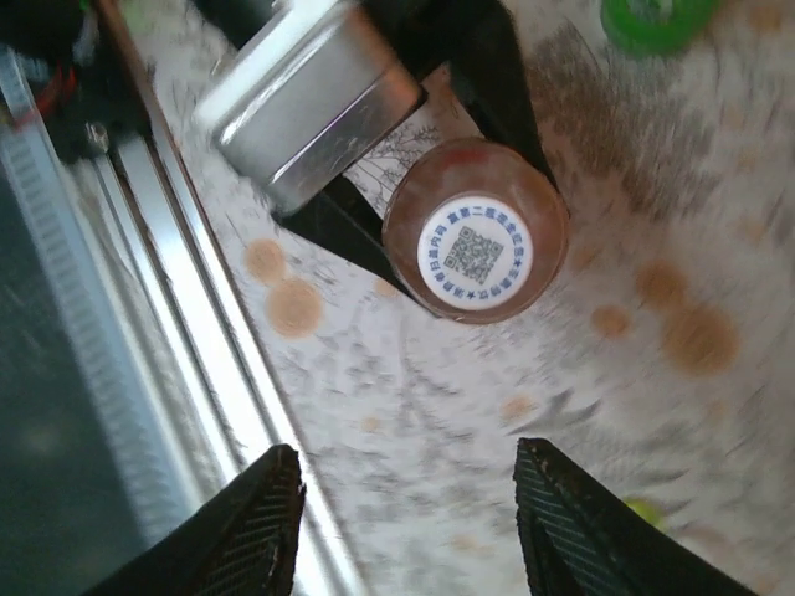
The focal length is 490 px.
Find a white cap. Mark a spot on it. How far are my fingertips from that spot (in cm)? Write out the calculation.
Where the fingertips would meet: at (409, 464), depth ~ 9.6 cm
White cap: at (476, 242), depth ~ 11.9 cm
Ahead = object depth - fingertip depth = 11.9 - 9.6 = 2.3 cm
Right of the fingertips ~ 1.7 cm
Down from the fingertips ~ -4.7 cm
Distance = sqrt(ahead**2 + right**2 + down**2) = sqrt(2.3**2 + 1.7**2 + (-4.7)**2) = 5.5 cm
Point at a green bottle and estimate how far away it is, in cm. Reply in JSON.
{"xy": [647, 27], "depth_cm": 28.6}
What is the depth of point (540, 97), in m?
0.324
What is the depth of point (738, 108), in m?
0.309
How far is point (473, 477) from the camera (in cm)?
31.4
